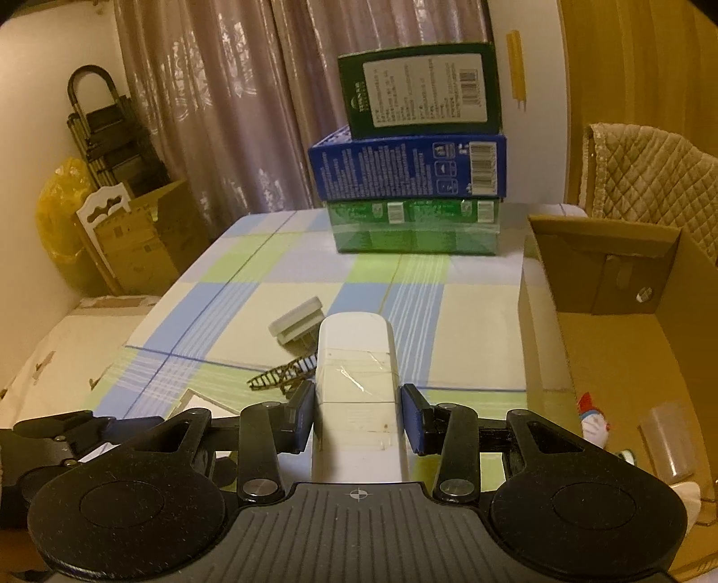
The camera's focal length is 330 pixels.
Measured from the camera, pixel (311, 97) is 1.229 m away.
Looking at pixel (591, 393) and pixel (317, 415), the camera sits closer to pixel (317, 415).
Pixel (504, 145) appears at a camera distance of 0.366 m.
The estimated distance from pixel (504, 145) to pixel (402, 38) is 1.103 m.
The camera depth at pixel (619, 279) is 0.305 m.
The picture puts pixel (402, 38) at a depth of 1.024 m.
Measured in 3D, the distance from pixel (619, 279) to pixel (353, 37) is 1.372 m.
